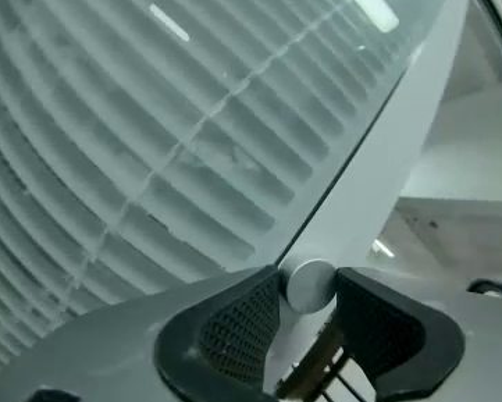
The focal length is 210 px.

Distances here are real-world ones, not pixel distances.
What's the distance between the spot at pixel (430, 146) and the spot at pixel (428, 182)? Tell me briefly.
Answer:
Around 489mm, point to point.
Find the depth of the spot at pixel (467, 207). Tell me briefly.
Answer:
Roughly 1079mm.
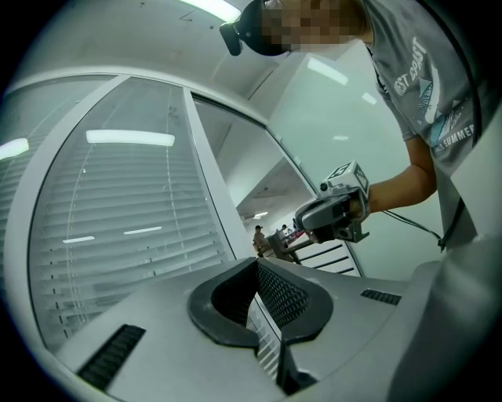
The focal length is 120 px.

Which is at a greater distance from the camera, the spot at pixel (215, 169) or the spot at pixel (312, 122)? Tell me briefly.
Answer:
The spot at pixel (312, 122).
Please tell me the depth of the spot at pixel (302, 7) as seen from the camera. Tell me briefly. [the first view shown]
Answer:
Estimated at 120mm.
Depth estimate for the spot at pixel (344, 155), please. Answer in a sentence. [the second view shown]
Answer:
It's 743mm away.
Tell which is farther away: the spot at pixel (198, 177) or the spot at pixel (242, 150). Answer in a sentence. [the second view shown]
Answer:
The more distant is the spot at pixel (242, 150).
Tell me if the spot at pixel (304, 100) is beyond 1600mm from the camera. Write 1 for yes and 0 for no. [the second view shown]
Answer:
0
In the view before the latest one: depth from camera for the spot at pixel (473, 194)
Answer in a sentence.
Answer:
That's 1005mm.
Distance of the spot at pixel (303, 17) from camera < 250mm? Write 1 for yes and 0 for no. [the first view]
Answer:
1
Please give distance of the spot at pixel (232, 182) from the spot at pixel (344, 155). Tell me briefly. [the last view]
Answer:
Around 2070mm.
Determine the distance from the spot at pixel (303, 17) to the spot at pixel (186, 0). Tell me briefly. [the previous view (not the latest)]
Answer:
Roughly 89mm in a straight line.
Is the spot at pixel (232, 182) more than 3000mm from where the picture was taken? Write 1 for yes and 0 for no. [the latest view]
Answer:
0
